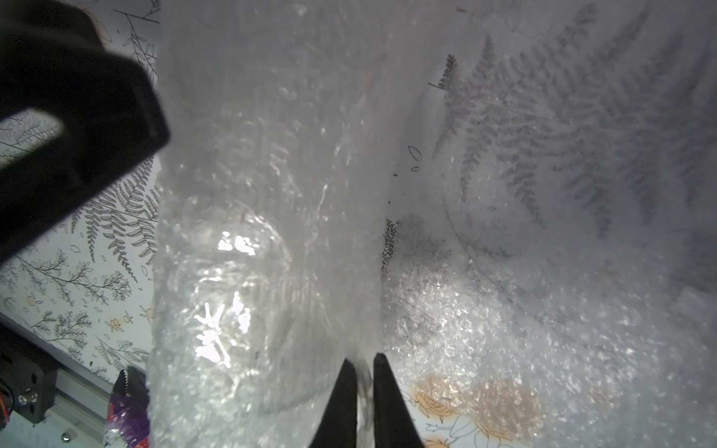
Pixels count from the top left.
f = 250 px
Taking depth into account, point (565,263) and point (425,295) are 76 millimetres apart.
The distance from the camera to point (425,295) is 154 millimetres.
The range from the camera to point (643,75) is 117 millimetres.
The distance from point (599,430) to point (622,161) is 142 millimetres.
